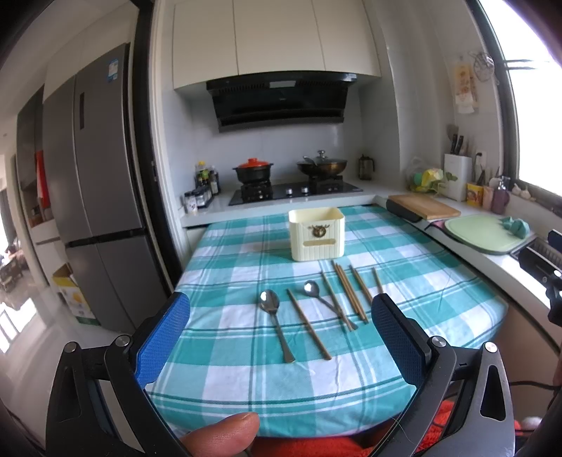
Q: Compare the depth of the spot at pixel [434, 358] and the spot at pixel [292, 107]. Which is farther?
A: Looking at the spot at pixel [434, 358] and the spot at pixel [292, 107], the one further back is the spot at pixel [292, 107].
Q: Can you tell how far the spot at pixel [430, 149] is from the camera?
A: The depth of the spot at pixel [430, 149] is 39.2 inches.
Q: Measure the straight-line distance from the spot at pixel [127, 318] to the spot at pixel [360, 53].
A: A string stretched from the spot at pixel [127, 318] to the spot at pixel [360, 53] would measure 91.1 inches.
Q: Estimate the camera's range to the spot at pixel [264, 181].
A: From where the picture was taken, the spot at pixel [264, 181] is about 49.9 inches away.
